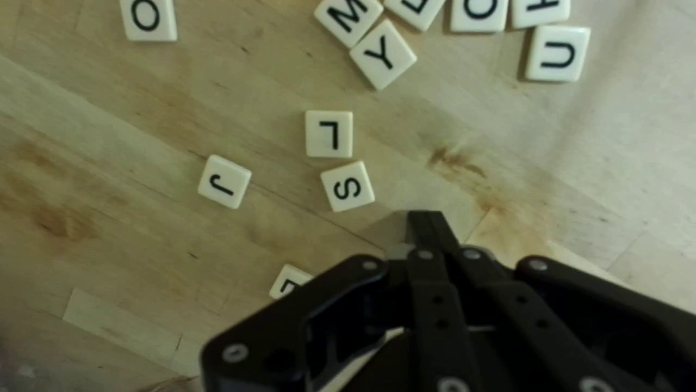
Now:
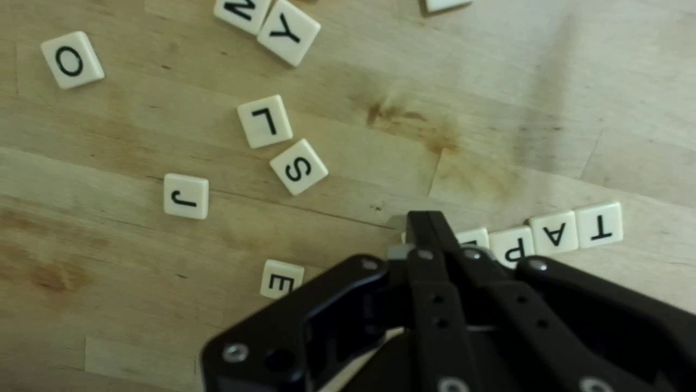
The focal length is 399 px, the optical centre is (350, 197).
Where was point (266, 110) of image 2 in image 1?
[335, 123]
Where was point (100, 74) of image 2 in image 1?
[173, 36]
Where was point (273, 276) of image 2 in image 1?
[287, 281]
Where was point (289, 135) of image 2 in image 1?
[349, 154]
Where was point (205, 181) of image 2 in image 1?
[249, 172]
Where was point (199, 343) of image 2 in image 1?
[190, 323]
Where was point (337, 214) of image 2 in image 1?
[369, 240]
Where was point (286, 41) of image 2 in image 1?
[378, 63]
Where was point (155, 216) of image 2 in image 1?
[185, 191]
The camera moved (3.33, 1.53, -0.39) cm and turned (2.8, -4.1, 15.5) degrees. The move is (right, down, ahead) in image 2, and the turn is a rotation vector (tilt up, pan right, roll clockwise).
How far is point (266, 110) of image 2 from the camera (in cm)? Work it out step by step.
Same point in image 1: (335, 123)
Lens distortion: small
With the camera's turn undone = (335, 123) rotated by (-2.8, 4.1, -15.5) degrees = (347, 146)
Disparity in x = 347 - 266 = 81 px
Pixels from centre = 347 - 350 = -3 px
Depth = (focal length * move right - pixels from centre * move ahead) / disparity = (399 * 3.33 - (-3) * (-0.39)) / 81 = (1328.67 - 1.17) / 81 = 1327.5 / 81 = 16.4 cm
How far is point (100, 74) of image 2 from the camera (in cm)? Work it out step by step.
Same point in image 1: (173, 36)
Lens distortion: small
With the camera's turn undone = (173, 36) rotated by (-2.8, 4.1, -15.5) degrees = (176, 109)
Disparity in x = 176 - 100 = 76 px
Pixels from centre = 176 - 350 = -174 px
Depth = (focal length * move right - pixels from centre * move ahead) / disparity = (399 * 3.33 - (-174) * (-0.39)) / 76 = (1328.67 - 67.86) / 76 = 1260.81 / 76 = 16.6 cm
